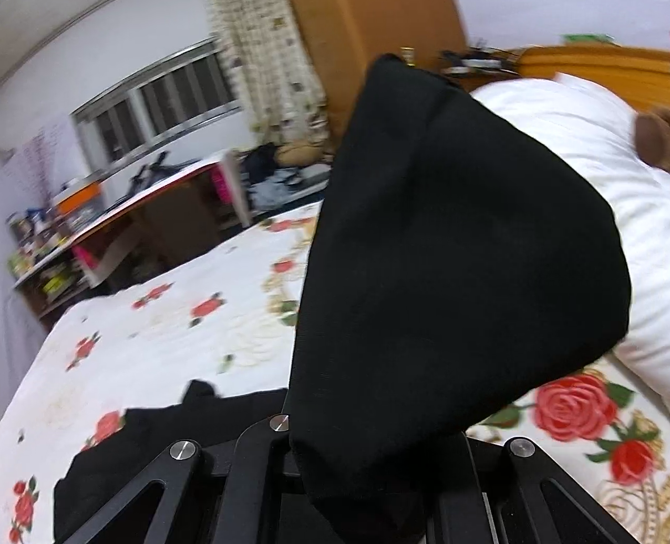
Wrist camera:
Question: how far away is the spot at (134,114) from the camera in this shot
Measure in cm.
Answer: about 152 centimetres

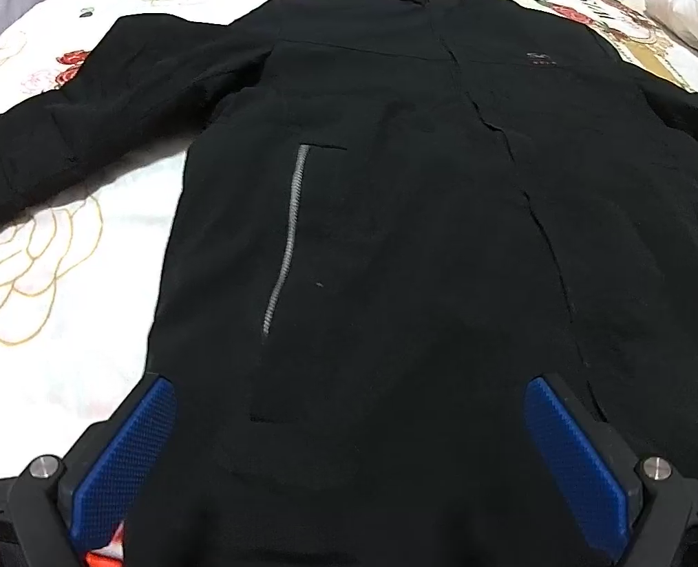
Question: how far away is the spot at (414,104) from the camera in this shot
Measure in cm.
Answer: about 31 centimetres

